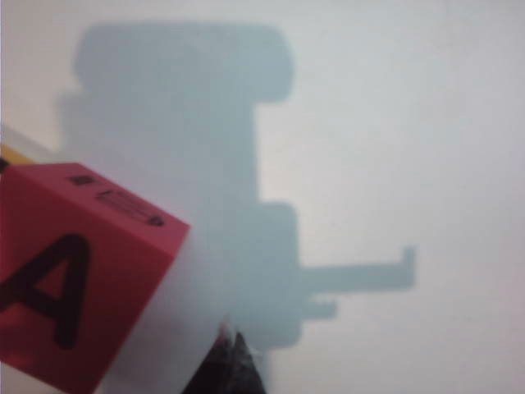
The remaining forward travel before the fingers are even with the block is 0.7 in.
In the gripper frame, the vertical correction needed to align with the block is 0.6 in up.
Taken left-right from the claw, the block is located 1.6 in to the left.
